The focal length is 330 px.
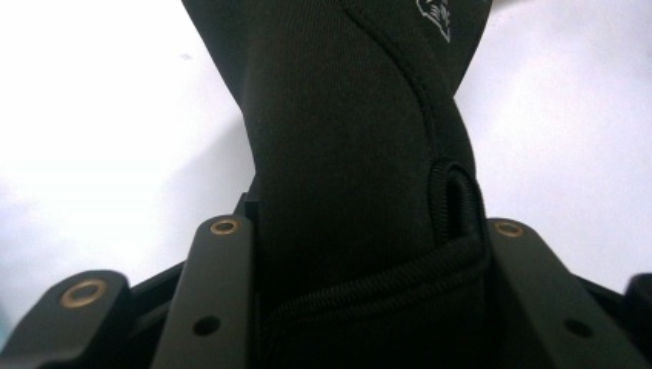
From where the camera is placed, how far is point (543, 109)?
0.182 meters

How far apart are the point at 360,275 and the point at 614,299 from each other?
51 mm

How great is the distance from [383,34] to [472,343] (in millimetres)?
68

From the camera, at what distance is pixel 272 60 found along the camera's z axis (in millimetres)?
75

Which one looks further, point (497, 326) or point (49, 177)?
point (49, 177)

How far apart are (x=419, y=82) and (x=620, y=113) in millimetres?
178

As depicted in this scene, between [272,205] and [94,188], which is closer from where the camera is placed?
[272,205]

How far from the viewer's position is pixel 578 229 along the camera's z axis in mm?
163

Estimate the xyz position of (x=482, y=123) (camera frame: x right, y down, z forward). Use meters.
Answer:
(0.084, -0.033, 0.179)

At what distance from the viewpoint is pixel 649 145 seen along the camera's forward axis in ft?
0.578

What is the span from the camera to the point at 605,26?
19.8 cm

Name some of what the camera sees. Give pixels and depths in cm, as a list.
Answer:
- black glove [346, 154]: 7.1 cm

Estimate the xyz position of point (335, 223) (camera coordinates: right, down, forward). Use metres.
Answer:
(0.002, 0.008, 0.072)

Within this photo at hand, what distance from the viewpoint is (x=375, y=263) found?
0.070 meters

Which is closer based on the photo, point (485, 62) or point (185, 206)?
point (185, 206)

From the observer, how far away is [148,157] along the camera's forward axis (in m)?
0.173

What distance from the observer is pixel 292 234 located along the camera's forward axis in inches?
2.97

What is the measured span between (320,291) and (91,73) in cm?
19.6
